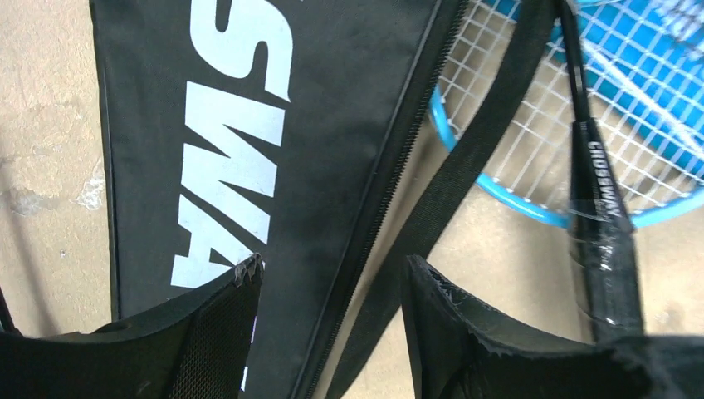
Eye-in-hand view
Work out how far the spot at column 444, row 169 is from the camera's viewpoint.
16.8cm

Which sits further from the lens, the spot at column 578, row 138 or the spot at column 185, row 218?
the spot at column 185, row 218

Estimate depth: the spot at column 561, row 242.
19.3cm

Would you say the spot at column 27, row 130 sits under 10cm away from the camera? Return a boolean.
false

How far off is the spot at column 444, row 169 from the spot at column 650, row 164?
10.5cm

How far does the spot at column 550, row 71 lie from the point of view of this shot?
16.9cm

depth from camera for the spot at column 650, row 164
17.6cm

